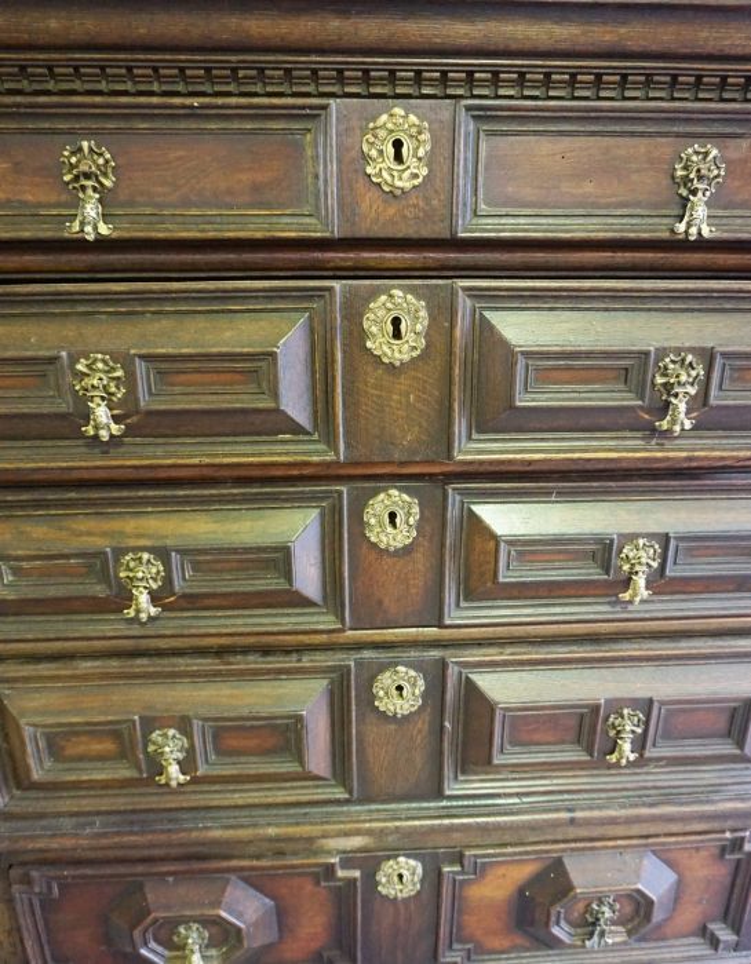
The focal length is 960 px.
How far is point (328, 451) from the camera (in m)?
0.91
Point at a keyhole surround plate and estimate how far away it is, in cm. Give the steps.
Location: (397, 152)
Endpoints: (394, 196), (398, 108)
Size in the image = √((398 - 394)² + (196 - 108)²) = 88 px
True size ≈ 7.7 cm
Depth = focal length × true size / size in the image = 960 × 7.7 / 88 = 84.0 cm
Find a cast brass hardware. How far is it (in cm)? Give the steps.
Location: (88, 186)
Endpoints: (86, 141), (91, 240)
Size in the image = √((91 - 86)² + (240 - 141)²) = 99 px
True size ≈ 8.6 cm
Depth = focal length × true size / size in the image = 960 × 8.6 / 99 = 83.4 cm
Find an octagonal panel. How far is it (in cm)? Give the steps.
Location: (587, 887)
Endpoints: (518, 910), (677, 883)
Size in the image = √((677 - 518)² + (910 - 883)²) = 161 px
True size ≈ 17.8 cm
Depth = focal length × true size / size in the image = 960 × 17.8 / 161 = 106.1 cm
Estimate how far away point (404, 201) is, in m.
0.85
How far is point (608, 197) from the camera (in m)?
0.86
